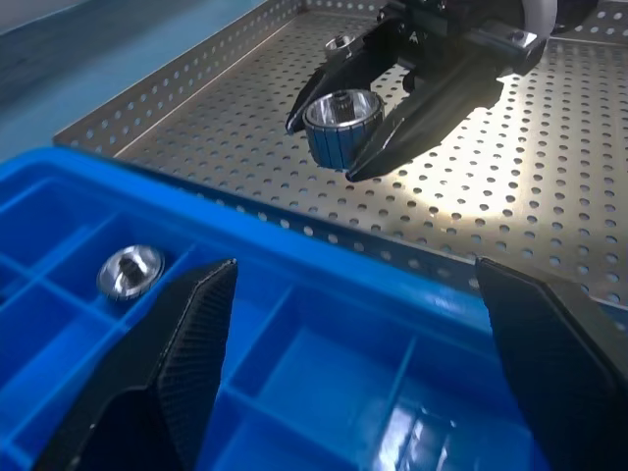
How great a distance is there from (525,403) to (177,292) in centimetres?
7.6

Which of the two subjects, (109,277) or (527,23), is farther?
(109,277)

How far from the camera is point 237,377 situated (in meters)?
0.149

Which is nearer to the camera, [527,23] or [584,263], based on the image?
[527,23]

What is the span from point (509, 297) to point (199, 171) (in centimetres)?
27.1

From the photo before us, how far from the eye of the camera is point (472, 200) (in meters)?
0.265

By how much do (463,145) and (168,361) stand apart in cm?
29.9

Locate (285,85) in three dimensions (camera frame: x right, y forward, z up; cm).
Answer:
(-3.2, 39.8, 15.9)

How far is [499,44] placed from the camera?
15.4 cm

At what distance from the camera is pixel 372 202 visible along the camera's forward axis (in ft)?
0.878

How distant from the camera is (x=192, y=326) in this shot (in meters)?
0.072

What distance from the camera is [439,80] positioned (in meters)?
0.162

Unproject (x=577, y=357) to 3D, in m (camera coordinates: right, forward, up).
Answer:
(0.044, 0.064, -0.020)

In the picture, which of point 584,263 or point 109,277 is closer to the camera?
point 109,277

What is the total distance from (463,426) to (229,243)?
0.125m

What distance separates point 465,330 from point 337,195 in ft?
0.522

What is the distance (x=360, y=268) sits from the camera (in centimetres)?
15.0

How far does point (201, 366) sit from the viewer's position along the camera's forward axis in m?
0.075

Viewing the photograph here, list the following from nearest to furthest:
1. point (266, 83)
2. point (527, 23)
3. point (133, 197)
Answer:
point (527, 23) < point (133, 197) < point (266, 83)

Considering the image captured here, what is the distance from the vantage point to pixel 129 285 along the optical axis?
0.627ft

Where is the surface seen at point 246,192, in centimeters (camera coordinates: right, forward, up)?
(-5.1, 28.4, 3.3)

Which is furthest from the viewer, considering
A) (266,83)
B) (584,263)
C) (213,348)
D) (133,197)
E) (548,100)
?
(266,83)

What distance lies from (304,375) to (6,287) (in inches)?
6.43
